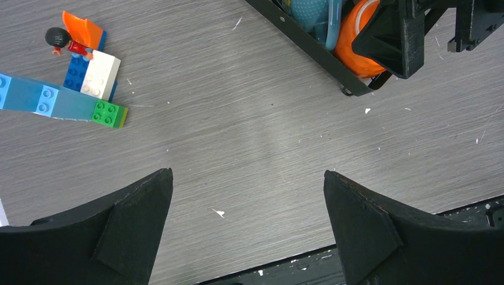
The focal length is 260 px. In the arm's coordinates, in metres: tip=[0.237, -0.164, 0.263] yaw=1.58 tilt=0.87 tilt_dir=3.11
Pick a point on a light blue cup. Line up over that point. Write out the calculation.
Light blue cup: pixel (315, 14)
Where the gripper would land: (243, 155)
Gap right in the image ≈ 0.089 m
Gap up in the image ≈ 0.177 m
Image right, in the arm's axes = (cos(yaw), sin(yaw)) = (cos(1.58), sin(1.58)) = (-0.009, 1.000)
Image up, in the arm's axes = (-sin(yaw), cos(yaw)) = (-1.000, -0.009)
Move = gap right × image right + gap up × image up = 0.089 × (-0.009, 1.000) + 0.177 × (-1.000, -0.009) = (-0.178, 0.087) m
Target = tip + move = (0.237, -0.164) + (-0.178, 0.087) = (0.059, -0.077) m
Length of the move = √((-0.178)² + 0.087²) = 0.198 m
Lined up to begin with (within 0.02 m)? 0.198 ≥ 0.02, so no
